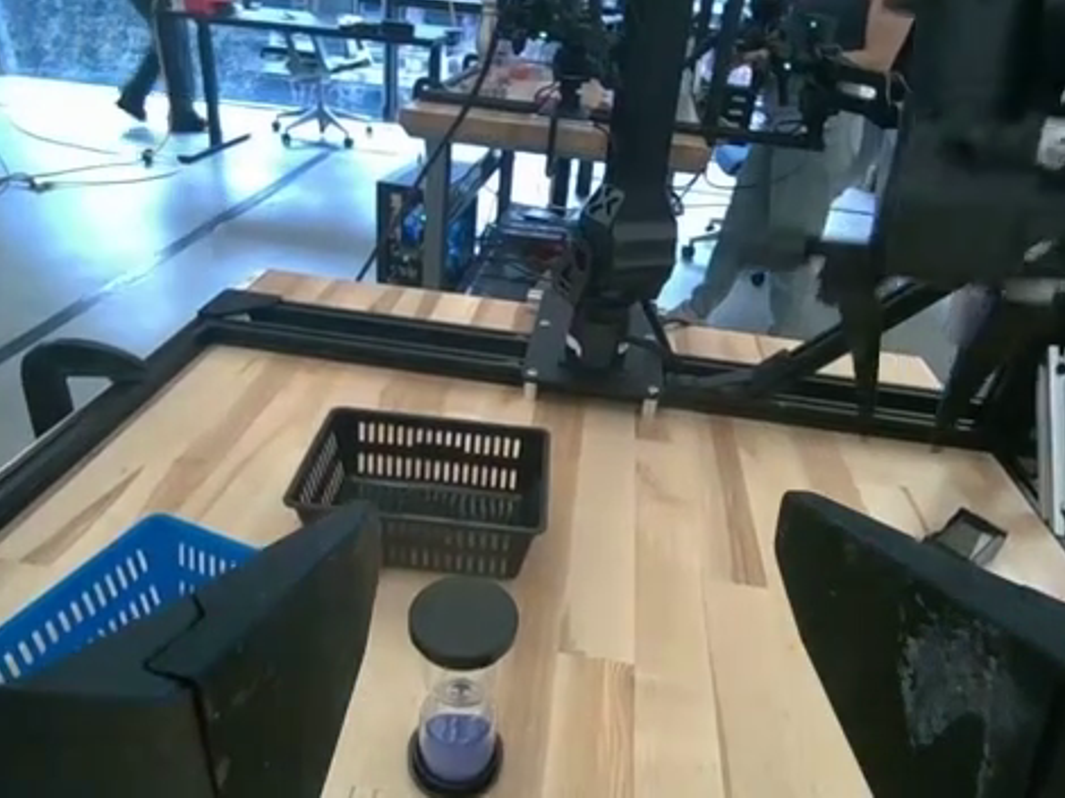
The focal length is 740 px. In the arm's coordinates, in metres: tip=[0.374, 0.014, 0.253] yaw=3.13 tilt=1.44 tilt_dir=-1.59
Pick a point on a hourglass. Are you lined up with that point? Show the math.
Hourglass: pixel (463, 676)
Going straight down, the gripper lands: below the image
Offset right in the image ≈ -0.021 m
Offset up in the image ≈ 0.137 m
Image right, in the arm's axes = (cos(yaw), sin(yaw)) = (cos(3.13), sin(3.13)) = (-1.000, 0.012)
Image up, in the arm's axes = (-sin(yaw), cos(yaw)) = (-0.012, -1.000)
Move = offset right × image right + offset up × image up = -0.021 × (-1.000, 0.012) + 0.137 × (-0.012, -1.000) = (0.019, -0.137) m
New position = tip + move = (0.374, 0.014) + (0.019, -0.137) = (0.393, -0.123) m
Distance to move = √(0.019² + (-0.137)²) = 0.138 m
Lined up (within 0.02 m)? 0.138 ≥ 0.02, so no
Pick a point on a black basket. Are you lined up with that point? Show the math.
Black basket: pixel (433, 486)
Going straight down, the gripper lands: below the image
Offset right in the image ≈ -0.055 m
Offset up in the image ≈ 0.350 m
Image right, in the arm's axes = (cos(yaw), sin(yaw)) = (cos(3.13), sin(3.13)) = (-1.000, 0.012)
Image up, in the arm's axes = (-sin(yaw), cos(yaw)) = (-0.012, -1.000)
Move = offset right × image right + offset up × image up = -0.055 × (-1.000, 0.012) + 0.350 × (-0.012, -1.000) = (0.051, -0.351) m
New position = tip + move = (0.374, 0.014) + (0.051, -0.351) = (0.425, -0.337) m
Distance to move = √(0.051² + (-0.351)²) = 0.355 m
Lined up (within 0.02 m)? 0.355 ≥ 0.02, so no
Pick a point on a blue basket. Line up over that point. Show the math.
Blue basket: pixel (89, 606)
Going straight down, the gripper lands: below the image
Offset right in the image ≈ -0.212 m
Offset up in the image ≈ 0.190 m
Image right, in the arm's axes = (cos(yaw), sin(yaw)) = (cos(3.13), sin(3.13)) = (-1.000, 0.012)
Image up, in the arm's axes = (-sin(yaw), cos(yaw)) = (-0.012, -1.000)
Move = offset right × image right + offset up × image up = -0.212 × (-1.000, 0.012) + 0.190 × (-0.012, -1.000) = (0.210, -0.193) m
New position = tip + move = (0.374, 0.014) + (0.210, -0.193) = (0.584, -0.179) m
Distance to move = √(0.210² + (-0.193)²) = 0.285 m
Lined up before moving (within 0.02 m)? 0.285 ≥ 0.02, so no
